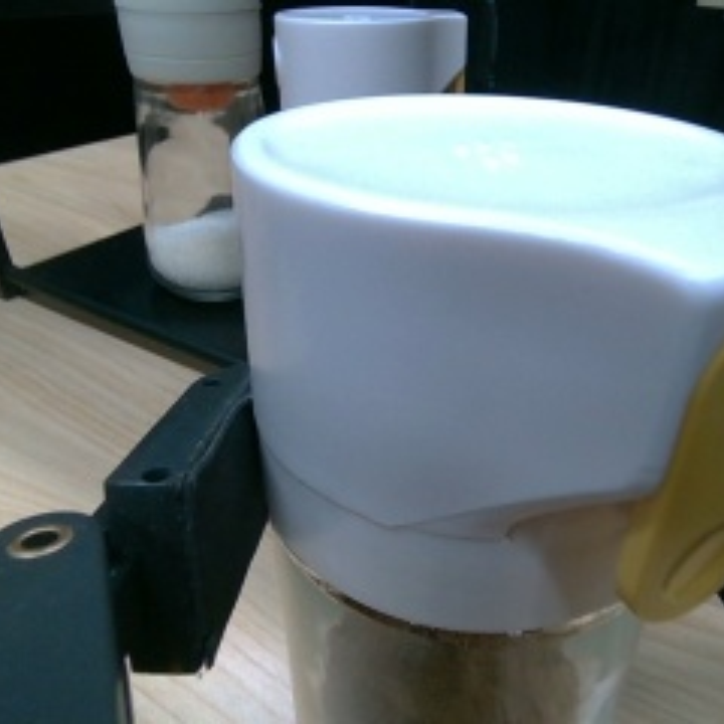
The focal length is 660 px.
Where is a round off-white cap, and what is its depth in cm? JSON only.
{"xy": [191, 37], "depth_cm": 25.3}
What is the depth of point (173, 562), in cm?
6.7
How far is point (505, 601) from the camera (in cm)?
6.1
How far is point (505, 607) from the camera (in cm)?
6.1
